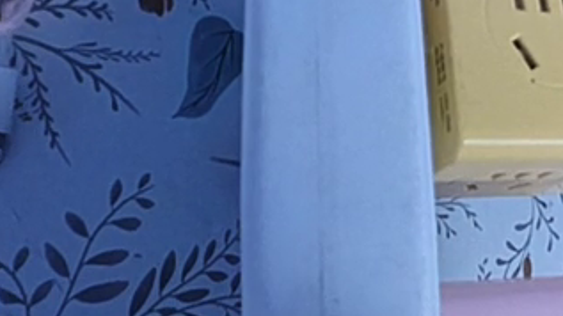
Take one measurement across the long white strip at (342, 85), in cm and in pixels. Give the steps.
Real span ≈ 2.7 cm
Endpoints: (246, 88), (423, 83)
Span in pixels = √((423 - 246)² + (88 - 83)²) = 177 px
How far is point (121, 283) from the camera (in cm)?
12.9
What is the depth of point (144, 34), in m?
0.152
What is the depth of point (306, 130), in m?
0.089
